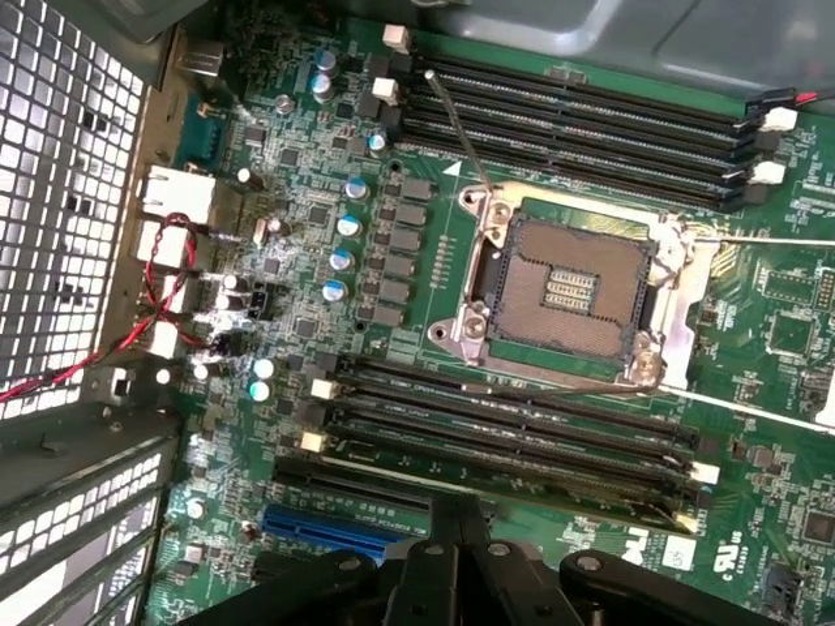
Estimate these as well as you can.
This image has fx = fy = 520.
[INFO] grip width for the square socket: 5.8 cm
